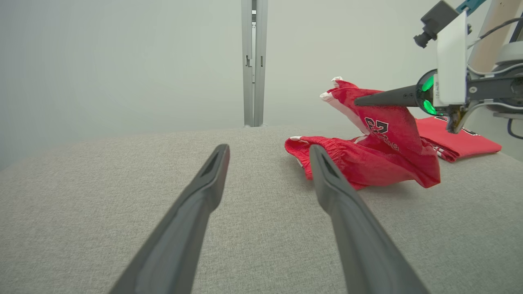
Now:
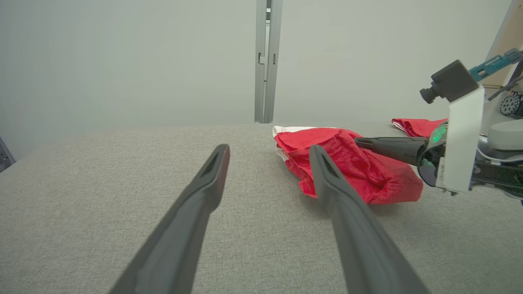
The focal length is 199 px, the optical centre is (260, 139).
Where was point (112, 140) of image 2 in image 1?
[94, 150]
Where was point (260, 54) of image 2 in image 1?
[247, 56]
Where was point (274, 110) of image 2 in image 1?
[264, 113]
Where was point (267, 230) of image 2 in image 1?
[254, 240]
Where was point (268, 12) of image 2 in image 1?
[253, 14]
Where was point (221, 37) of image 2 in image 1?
[206, 40]
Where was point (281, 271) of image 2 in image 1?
[268, 284]
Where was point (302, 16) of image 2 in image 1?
[287, 17]
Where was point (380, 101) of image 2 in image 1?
hidden
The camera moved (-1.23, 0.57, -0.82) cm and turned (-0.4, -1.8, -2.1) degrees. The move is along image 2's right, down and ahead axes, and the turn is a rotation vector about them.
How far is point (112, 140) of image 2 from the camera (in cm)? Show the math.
In image 1: (94, 150)
Lens distortion: small
Corrected for the turn = (94, 150) rotated by (0.4, 1.8, 2.1) degrees = (104, 143)
Disparity in x = 104 - 112 = -8 px, too small to triangulate
Estimated depth: about 39.9 cm
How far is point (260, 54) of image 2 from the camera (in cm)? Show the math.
In image 1: (247, 56)
Lens distortion: small
Corrected for the turn = (247, 56) rotated by (0.4, 1.8, 2.1) degrees = (256, 54)
Disparity in x = 256 - 260 = -4 px, too small to triangulate
Estimated depth: about 69.5 cm
